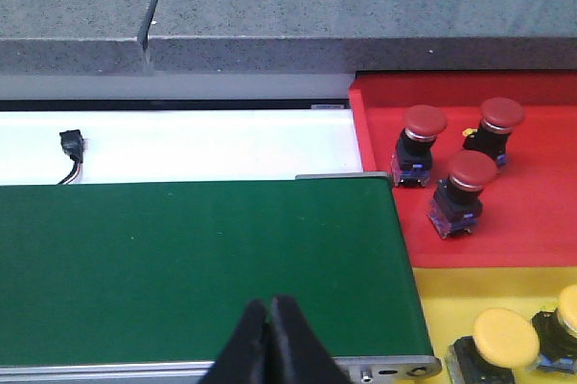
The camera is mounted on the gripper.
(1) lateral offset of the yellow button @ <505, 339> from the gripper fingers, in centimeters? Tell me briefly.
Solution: Approximately 13.8 cm right.
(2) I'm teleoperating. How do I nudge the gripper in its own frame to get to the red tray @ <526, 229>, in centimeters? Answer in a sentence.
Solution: Move the gripper 22.8 cm right, 9.8 cm down and 29.7 cm forward.
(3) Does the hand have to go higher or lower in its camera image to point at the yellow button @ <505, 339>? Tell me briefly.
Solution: Looks like down.
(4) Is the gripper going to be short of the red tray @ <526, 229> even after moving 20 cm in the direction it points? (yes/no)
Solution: yes
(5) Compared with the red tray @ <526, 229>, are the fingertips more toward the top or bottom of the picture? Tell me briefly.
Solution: The fingertips are nearer the bottom of the picture than the red tray @ <526, 229>.
